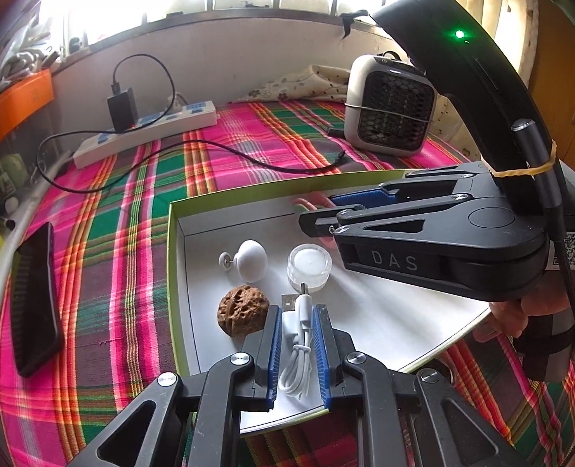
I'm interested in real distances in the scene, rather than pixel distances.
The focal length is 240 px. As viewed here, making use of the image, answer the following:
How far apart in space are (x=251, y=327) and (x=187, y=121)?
328 mm

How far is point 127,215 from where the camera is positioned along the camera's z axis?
0.632ft

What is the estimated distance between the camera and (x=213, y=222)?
0.566ft

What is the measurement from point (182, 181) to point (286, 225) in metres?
0.12

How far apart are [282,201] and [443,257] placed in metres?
0.13

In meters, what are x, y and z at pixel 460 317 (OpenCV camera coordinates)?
(0.129, 0.060, 0.135)

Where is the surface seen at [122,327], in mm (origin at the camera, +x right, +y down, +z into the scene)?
(-111, 60, 123)

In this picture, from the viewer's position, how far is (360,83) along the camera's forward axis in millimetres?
231

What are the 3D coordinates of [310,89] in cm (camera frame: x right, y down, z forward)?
(4.4, -29.9, 43.0)

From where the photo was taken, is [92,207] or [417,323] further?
[92,207]

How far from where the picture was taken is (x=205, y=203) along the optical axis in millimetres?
160

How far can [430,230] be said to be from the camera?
0.07m

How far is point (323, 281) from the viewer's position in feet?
0.47

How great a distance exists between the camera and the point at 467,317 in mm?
135

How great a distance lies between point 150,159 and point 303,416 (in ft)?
1.04

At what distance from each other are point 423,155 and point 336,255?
270mm

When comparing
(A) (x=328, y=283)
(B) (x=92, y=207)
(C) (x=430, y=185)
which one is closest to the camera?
(C) (x=430, y=185)

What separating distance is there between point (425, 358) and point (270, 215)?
145mm

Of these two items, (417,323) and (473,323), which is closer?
(473,323)

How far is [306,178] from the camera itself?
0.18 meters

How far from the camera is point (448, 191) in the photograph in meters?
0.12

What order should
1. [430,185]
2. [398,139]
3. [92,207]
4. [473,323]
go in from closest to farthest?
[473,323] < [430,185] < [92,207] < [398,139]

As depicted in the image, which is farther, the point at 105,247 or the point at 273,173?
the point at 273,173
